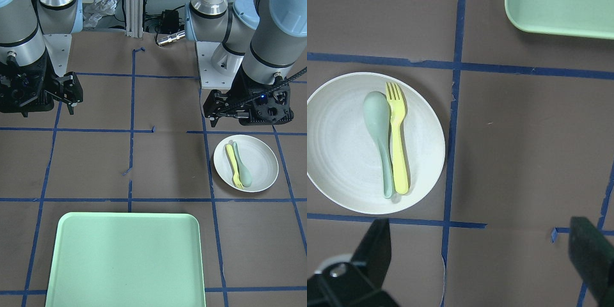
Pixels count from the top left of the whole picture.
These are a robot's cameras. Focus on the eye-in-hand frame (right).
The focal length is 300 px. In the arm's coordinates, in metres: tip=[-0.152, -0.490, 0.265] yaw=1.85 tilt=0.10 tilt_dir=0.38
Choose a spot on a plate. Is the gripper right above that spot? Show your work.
Plate: at (337, 154)
Going straight down, the gripper lands at: (467, 123)
Error right in the picture ≈ -0.186 m
Error up in the picture ≈ -0.042 m
Picture right, in the arm's axes = (cos(yaw), sin(yaw)) = (cos(1.85), sin(1.85)) = (-0.276, 0.961)
Picture up, in the arm's axes = (-sin(yaw), cos(yaw)) = (-0.961, -0.276)
Move = error right · picture right + error up · picture up = -0.186 · (-0.276, 0.961) + (-0.042) · (-0.961, -0.276) = (0.092, -0.167) m
New position = tip + move = (-0.152, -0.490) + (0.092, -0.167) = (-0.060, -0.657) m
Length of the move = √(0.092² + (-0.167)²) = 0.191 m
Lined up (within 0.02 m)? 0.191 ≥ 0.02, so no
